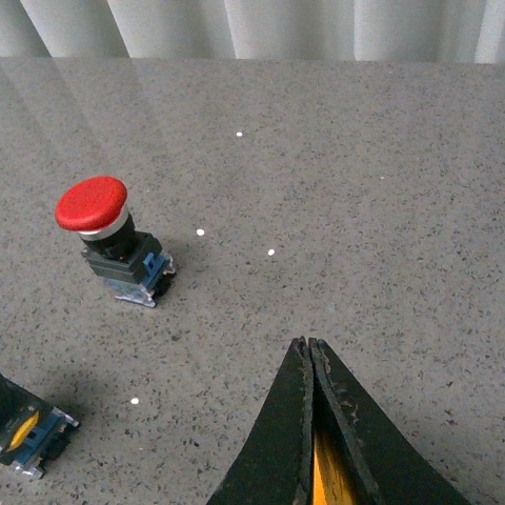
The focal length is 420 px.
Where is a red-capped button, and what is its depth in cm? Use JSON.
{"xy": [92, 205], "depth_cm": 21.2}
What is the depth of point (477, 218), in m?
0.26
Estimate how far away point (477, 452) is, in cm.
17.8
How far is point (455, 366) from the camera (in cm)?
20.4
